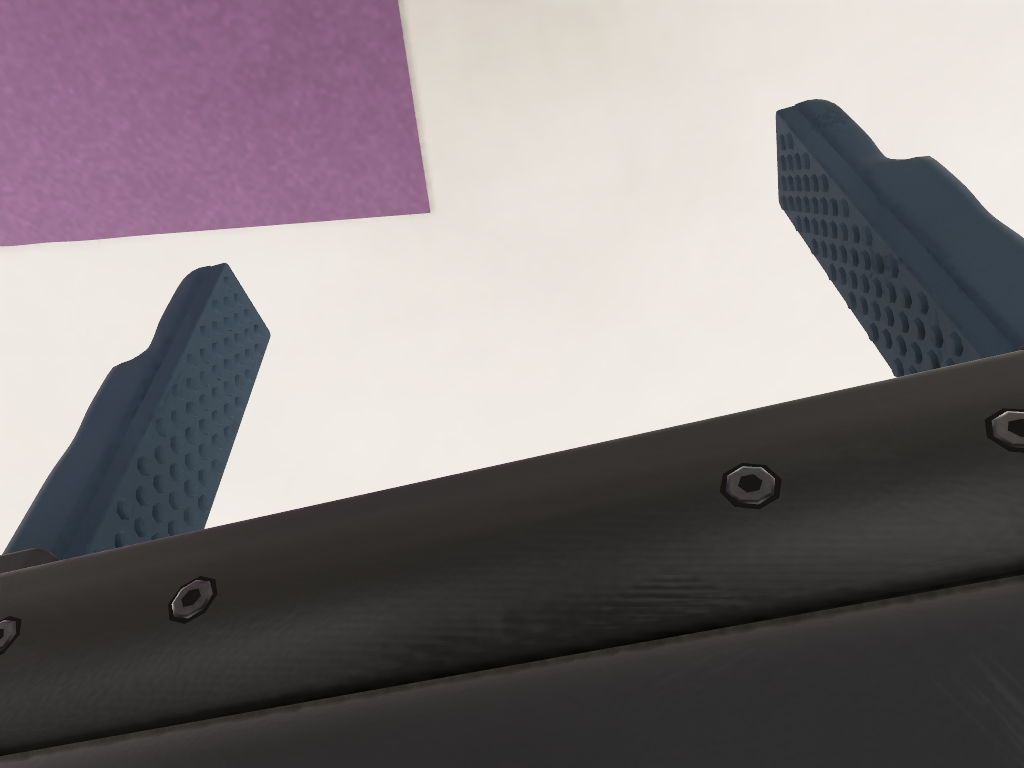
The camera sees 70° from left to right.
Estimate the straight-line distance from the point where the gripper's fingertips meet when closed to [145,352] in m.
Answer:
0.070

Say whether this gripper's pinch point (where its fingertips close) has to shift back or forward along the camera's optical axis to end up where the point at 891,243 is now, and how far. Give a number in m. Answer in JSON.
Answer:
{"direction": "back", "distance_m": 0.051}

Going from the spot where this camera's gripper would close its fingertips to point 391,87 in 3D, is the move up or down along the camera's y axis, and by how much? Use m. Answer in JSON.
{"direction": "up", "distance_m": 0.050}

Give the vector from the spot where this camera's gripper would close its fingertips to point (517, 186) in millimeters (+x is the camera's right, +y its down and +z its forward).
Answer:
(4, -29, 73)

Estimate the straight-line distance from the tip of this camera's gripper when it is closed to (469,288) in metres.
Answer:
0.097

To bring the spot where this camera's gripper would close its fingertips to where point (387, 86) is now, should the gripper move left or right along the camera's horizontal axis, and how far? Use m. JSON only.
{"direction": "left", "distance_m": 0.031}

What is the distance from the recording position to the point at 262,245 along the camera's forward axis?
232 millimetres

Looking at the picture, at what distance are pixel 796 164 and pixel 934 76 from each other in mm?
115

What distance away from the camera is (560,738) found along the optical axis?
4.8 cm

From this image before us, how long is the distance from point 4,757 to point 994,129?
264 mm

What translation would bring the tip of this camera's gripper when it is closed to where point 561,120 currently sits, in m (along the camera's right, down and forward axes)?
(0.017, -0.045, 0.060)

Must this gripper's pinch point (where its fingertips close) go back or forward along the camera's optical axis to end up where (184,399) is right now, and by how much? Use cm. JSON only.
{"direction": "back", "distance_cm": 2.4}

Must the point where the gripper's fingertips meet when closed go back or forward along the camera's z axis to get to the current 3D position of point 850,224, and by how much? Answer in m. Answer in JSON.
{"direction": "back", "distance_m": 0.039}

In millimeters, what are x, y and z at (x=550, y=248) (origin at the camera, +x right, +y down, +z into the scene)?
(12, -44, 237)

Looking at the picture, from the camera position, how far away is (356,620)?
0.198 ft

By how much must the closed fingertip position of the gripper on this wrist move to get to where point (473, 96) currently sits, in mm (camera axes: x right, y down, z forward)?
(-8, -49, 55)

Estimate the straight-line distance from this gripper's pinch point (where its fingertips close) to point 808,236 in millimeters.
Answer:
59

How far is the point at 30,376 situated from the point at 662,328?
0.226 meters

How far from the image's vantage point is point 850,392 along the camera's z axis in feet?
0.210

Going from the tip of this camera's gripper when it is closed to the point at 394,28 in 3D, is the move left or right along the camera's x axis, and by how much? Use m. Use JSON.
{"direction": "left", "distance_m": 0.028}
